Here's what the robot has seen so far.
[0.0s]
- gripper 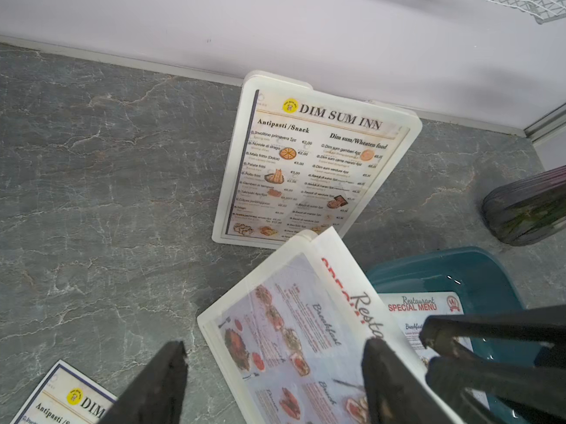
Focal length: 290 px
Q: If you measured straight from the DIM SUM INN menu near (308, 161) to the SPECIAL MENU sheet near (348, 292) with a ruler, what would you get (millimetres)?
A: 150 mm.
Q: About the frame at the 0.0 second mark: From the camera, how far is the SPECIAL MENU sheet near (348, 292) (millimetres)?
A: 177 mm.
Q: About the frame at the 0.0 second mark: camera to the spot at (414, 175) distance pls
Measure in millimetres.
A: 548 mm.
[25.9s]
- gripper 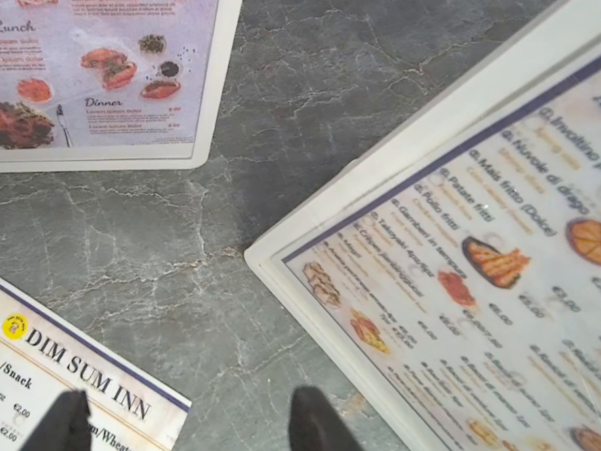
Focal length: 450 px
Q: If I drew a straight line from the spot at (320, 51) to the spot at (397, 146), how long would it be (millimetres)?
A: 175 mm.
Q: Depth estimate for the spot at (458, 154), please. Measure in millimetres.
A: 178 mm.
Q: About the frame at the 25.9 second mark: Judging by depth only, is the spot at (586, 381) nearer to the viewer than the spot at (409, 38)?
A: Yep.
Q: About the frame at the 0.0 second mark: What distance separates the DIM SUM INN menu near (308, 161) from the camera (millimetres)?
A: 294 mm.
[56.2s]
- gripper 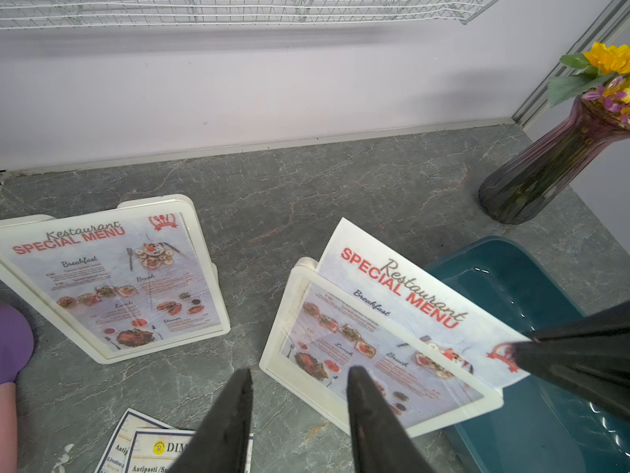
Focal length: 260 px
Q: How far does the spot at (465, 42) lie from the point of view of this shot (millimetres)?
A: 535 mm.
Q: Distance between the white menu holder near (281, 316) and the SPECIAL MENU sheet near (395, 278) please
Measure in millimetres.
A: 124 mm.
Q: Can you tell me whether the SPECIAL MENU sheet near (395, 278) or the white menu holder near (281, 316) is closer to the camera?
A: The SPECIAL MENU sheet.
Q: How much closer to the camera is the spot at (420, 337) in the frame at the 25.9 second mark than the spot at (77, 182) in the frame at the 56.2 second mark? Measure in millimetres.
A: 197 mm.
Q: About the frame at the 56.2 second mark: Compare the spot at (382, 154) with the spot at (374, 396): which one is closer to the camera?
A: The spot at (374, 396).
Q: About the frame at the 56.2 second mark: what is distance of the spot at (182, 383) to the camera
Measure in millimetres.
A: 334 mm.
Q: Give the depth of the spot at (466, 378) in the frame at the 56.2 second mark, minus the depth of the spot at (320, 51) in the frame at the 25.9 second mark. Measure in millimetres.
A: -148 mm.
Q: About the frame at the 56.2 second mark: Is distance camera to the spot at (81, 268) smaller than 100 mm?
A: Nope.
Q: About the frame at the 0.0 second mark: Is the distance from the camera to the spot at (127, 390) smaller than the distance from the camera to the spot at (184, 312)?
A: Yep.
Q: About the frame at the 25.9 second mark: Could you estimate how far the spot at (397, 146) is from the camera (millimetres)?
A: 189 mm.
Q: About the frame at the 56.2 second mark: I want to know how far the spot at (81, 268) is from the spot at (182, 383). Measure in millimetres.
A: 192 mm.
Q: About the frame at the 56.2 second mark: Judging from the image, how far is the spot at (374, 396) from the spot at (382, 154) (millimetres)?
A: 564 mm.
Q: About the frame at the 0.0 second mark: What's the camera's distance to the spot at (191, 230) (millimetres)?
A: 379 mm.
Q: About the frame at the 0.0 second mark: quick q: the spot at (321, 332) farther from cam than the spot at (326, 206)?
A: Nope.
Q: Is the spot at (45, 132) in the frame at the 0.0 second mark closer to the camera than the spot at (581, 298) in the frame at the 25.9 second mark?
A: Nope.
